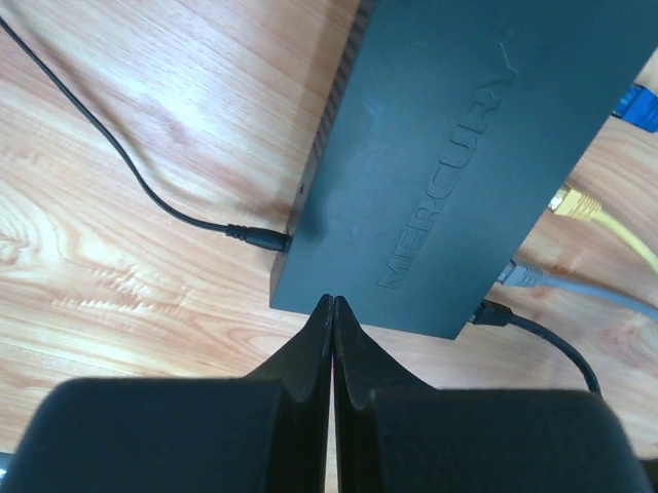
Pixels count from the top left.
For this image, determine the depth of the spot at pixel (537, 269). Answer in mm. 207 millimetres.
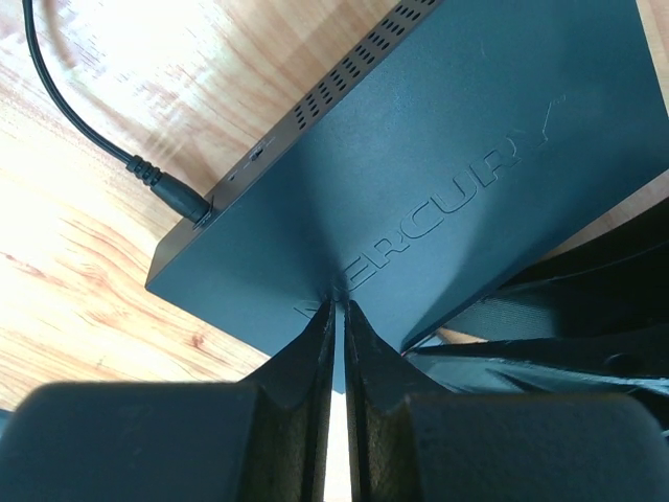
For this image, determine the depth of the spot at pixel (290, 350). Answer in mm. 97 millimetres.
